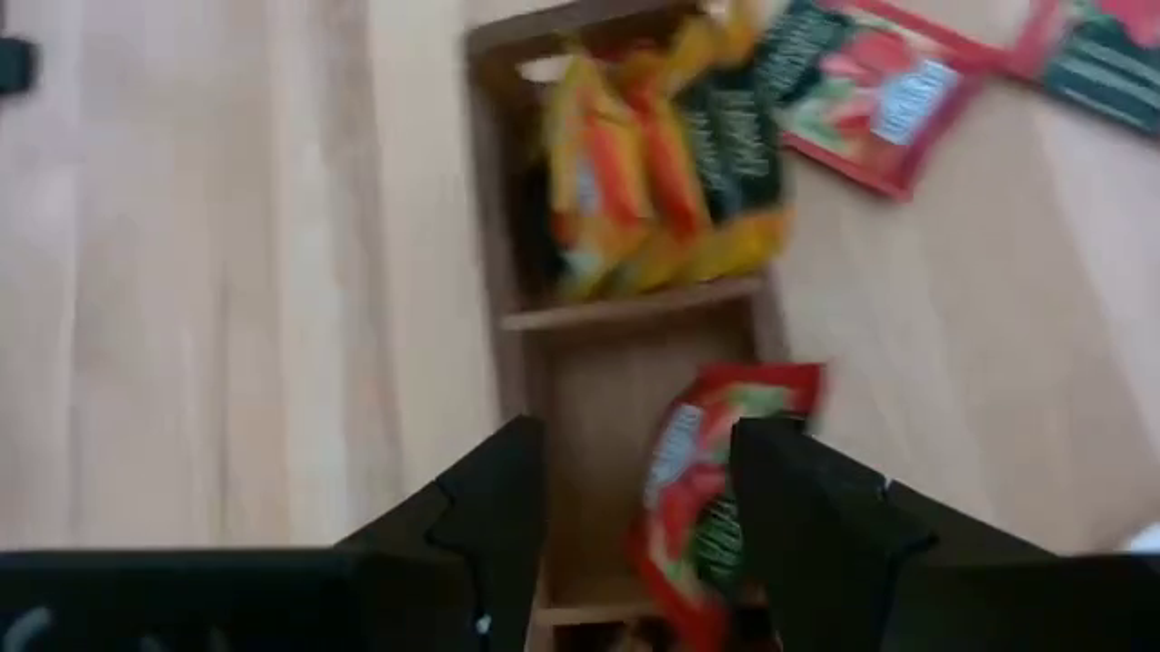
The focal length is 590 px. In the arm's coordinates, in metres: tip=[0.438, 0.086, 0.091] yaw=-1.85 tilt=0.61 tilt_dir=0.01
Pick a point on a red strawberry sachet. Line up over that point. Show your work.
Red strawberry sachet: at (698, 498)
Going straight down, the gripper lands at: (657, 436)
Error right in the picture ≈ 0.009 m
Error up in the picture ≈ -0.015 m
Picture right, in the arm's axes = (cos(yaw), sin(yaw)) = (cos(-1.85), sin(-1.85)) = (-0.276, -0.961)
Picture up, in the arm's axes = (-sin(yaw), cos(yaw)) = (0.961, -0.276)
Move = error right · picture right + error up · picture up = 0.009 · (-0.276, -0.961) + (-0.015) · (0.961, -0.276) = (-0.017, -0.005) m
Goal = tip + move = (0.438, 0.086) + (-0.017, -0.005) = (0.421, 0.081) m
Length of the move = √((-0.017)² + (-0.005)²) = 0.018 m
Lined up to begin with (within 0.02 m)? 0.018 < 0.02, so yes
